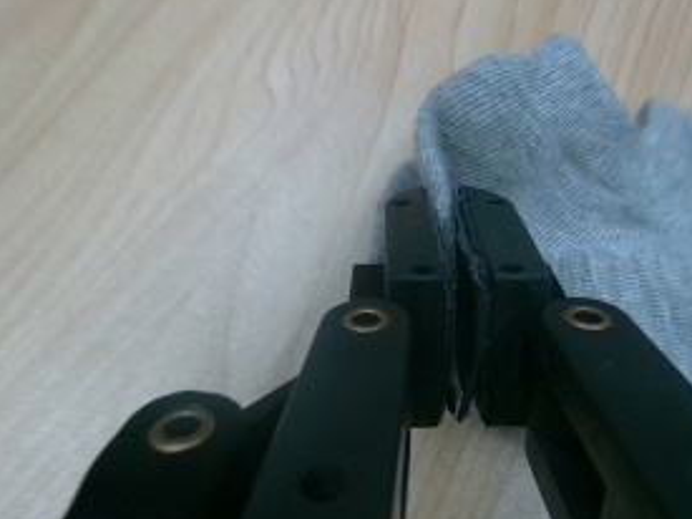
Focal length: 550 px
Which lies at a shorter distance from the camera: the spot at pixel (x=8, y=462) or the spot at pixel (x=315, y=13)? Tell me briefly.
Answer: The spot at pixel (x=8, y=462) sits closer.
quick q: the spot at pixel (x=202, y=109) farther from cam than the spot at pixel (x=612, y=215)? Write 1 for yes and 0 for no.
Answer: 1
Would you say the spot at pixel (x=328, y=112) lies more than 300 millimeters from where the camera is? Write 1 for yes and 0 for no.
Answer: 0
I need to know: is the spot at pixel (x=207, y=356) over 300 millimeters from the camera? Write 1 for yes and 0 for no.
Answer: 0
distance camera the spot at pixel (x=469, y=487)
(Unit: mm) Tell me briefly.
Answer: That's 117 millimeters.
